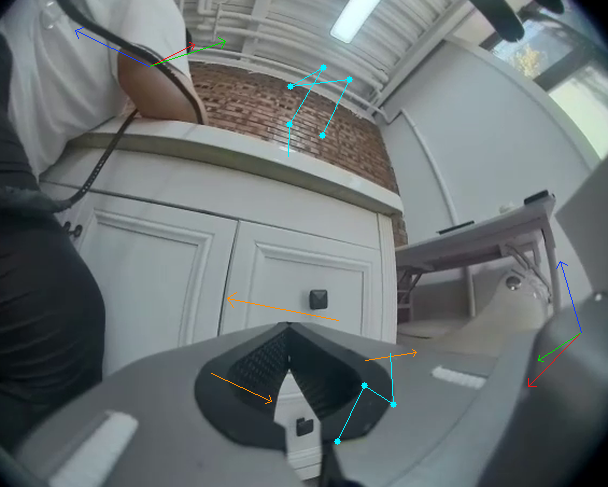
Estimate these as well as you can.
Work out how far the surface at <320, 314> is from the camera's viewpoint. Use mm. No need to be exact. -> 251 mm
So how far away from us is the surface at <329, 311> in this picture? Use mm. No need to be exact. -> 259 mm
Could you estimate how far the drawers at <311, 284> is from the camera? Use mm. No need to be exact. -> 259 mm
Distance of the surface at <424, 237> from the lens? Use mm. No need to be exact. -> 1121 mm
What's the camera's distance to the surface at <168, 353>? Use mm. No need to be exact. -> 52 mm
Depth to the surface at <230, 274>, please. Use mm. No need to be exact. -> 213 mm
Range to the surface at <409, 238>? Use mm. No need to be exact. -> 1237 mm
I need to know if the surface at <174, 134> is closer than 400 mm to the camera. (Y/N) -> Y
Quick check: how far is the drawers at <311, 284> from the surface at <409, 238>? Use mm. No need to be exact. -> 1307 mm
